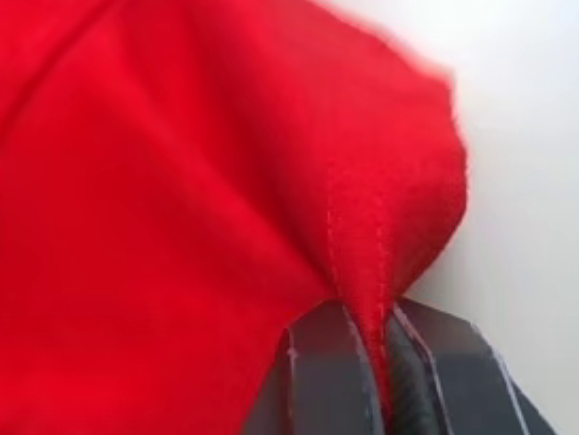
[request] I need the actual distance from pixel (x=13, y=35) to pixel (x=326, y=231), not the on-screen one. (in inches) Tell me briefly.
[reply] From pixel (x=13, y=35) to pixel (x=326, y=231) it is 3.1 inches.
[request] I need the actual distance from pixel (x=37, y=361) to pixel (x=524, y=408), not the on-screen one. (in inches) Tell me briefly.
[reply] From pixel (x=37, y=361) to pixel (x=524, y=408) it is 2.8 inches.
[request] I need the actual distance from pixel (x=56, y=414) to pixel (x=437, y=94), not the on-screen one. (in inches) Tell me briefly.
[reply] From pixel (x=56, y=414) to pixel (x=437, y=94) it is 2.9 inches.
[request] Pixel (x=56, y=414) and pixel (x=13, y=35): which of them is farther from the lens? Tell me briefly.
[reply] Given pixel (x=56, y=414) and pixel (x=13, y=35), the farther one from the lens is pixel (x=13, y=35).
